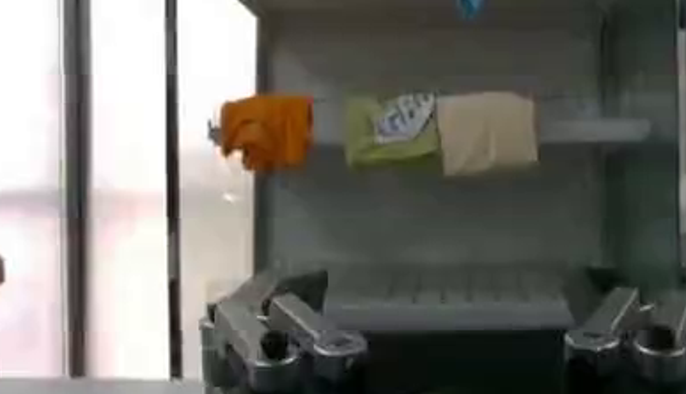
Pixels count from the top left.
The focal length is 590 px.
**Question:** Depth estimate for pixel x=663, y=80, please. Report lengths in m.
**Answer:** It's 1.021 m away.

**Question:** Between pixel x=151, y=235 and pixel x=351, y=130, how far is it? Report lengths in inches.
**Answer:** ~40.5 in

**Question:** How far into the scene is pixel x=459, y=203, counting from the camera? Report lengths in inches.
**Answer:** Its depth is about 59.6 in.

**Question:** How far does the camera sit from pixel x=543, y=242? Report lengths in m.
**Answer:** Maybe 1.476 m.

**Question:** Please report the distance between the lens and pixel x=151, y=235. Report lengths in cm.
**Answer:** Depth: 197.0 cm.

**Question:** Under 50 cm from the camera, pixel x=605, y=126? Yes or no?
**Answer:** no

